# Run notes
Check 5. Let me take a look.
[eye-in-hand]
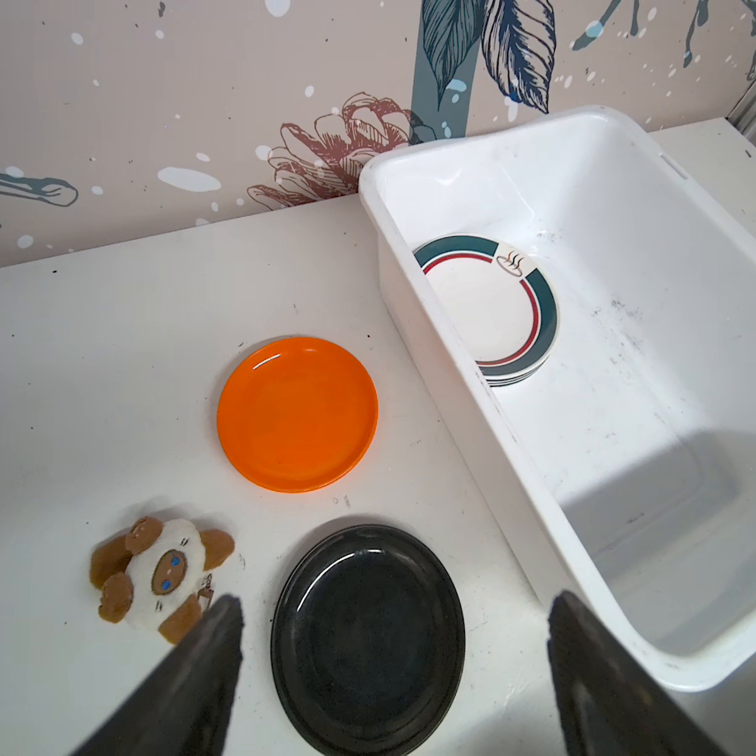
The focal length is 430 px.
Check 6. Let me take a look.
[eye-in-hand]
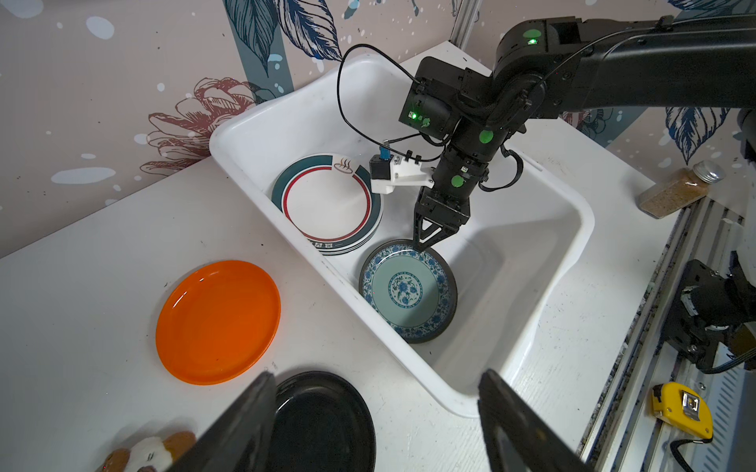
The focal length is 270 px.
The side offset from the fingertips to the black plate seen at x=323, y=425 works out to 61 millimeters left.
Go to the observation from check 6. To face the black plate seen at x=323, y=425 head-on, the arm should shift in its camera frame down.
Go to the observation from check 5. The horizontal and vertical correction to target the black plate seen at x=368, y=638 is 18 millimeters left and 246 millimeters down.
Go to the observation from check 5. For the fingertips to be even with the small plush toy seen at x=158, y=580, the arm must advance 161 millimeters.
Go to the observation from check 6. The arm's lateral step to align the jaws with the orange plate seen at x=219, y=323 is 210 millimeters left.
